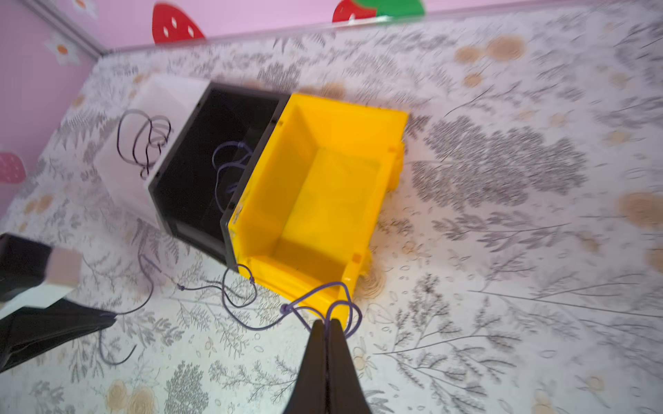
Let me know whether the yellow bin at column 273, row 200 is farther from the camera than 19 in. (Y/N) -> N
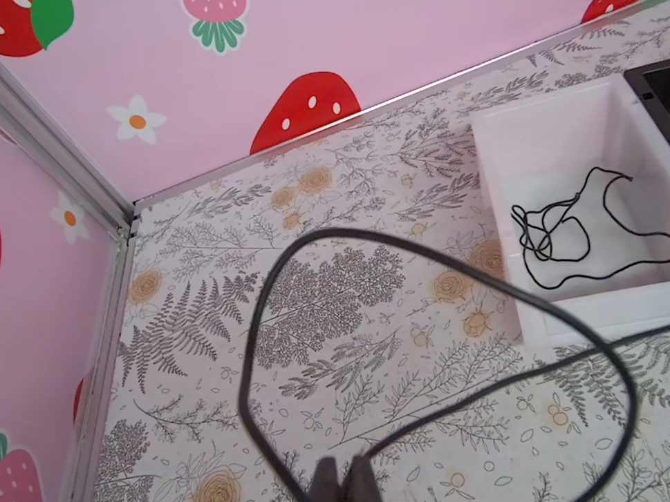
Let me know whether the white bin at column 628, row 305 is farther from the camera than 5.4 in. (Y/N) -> Y
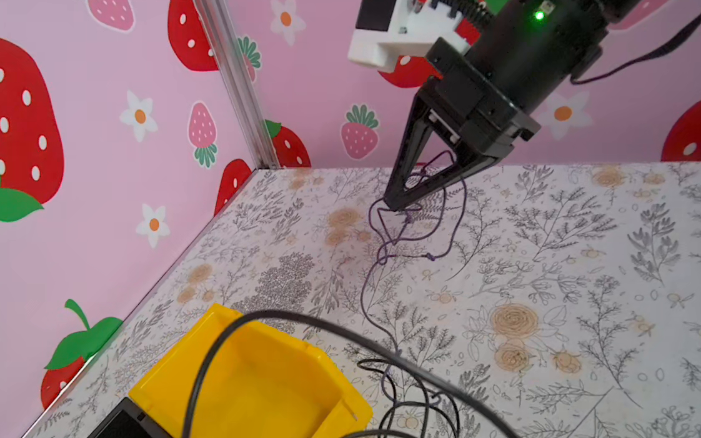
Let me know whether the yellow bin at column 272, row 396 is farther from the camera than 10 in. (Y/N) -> Y
